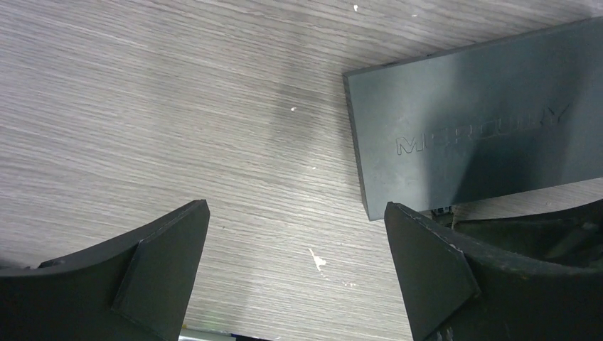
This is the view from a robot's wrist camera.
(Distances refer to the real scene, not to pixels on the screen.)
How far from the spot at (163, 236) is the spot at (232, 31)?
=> 14.1 cm
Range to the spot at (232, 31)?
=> 19.1 cm
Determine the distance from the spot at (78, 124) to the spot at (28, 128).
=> 3.6 cm
